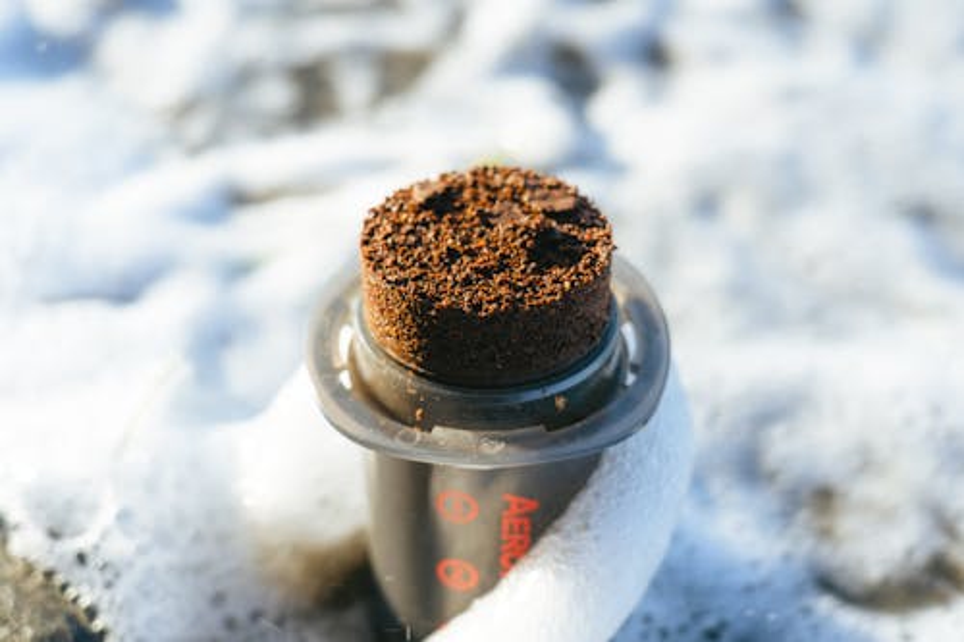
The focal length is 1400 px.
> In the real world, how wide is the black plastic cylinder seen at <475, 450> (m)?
0.094
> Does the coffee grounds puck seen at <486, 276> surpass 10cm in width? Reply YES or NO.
NO
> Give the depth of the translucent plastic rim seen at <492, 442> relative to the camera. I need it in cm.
35.6
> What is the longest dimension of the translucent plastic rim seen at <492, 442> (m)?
0.091
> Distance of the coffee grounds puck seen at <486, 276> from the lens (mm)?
356
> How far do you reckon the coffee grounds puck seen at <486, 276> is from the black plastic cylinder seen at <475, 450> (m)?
0.044
